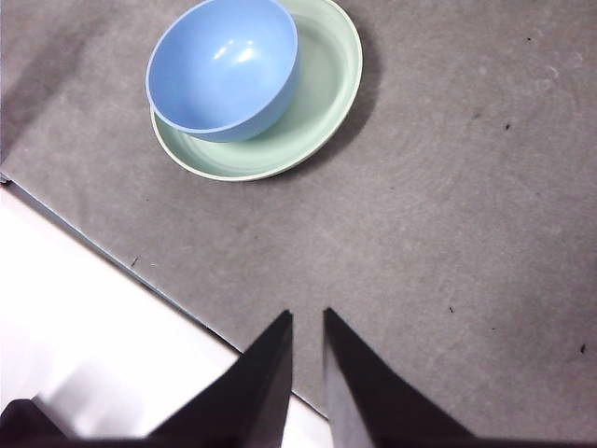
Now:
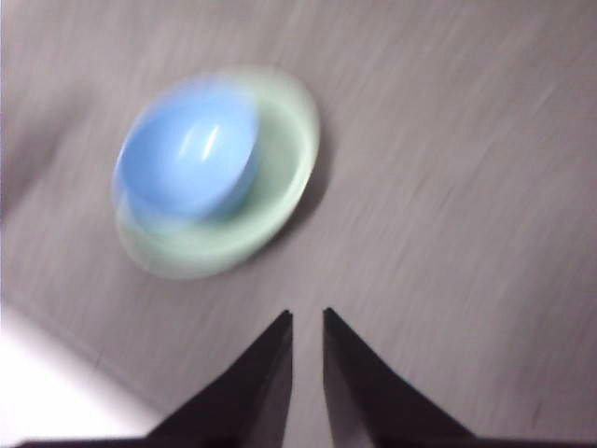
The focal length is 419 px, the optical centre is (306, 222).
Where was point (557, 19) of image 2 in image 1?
out of view
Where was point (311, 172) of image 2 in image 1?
[354, 96]
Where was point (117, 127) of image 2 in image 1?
[145, 29]
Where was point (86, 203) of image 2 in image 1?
[114, 111]
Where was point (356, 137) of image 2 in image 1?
[407, 58]
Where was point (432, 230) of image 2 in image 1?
[480, 167]
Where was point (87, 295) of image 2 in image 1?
[118, 206]
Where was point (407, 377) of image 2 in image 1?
[436, 314]
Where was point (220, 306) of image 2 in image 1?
[251, 228]
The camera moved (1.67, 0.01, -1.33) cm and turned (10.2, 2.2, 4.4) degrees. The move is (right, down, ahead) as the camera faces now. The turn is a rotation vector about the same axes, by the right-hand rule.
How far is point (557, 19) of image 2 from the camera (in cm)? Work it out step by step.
Match in image 1: out of view, so can't triangulate
Estimated depth ≈ 41.3 cm
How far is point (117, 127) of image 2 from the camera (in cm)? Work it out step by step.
Match in image 1: (145, 29)
Lens distortion: small
With the camera's turn undone = (145, 29) rotated by (-10.2, -2.2, -4.4) degrees = (126, 124)
Shift in x = 126 − 117 = 9 px, too small to triangulate
Estimated depth ≈ 50.0 cm
